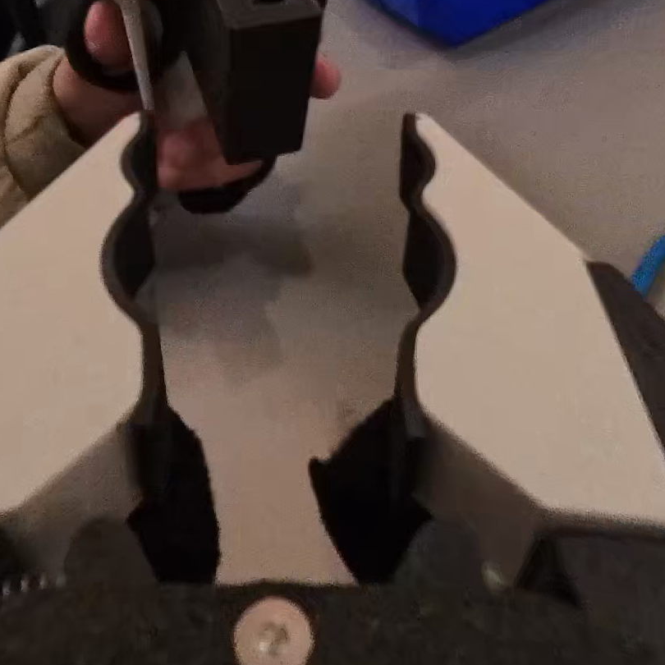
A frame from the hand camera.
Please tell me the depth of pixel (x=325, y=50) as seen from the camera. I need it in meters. 0.434 m
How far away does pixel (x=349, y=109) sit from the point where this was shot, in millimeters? 380 mm
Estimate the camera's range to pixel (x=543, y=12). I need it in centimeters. 37.7 cm
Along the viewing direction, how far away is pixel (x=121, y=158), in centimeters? 10.8 cm
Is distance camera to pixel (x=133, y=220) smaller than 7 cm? No
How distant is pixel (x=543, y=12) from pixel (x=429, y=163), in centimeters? 33.1 cm
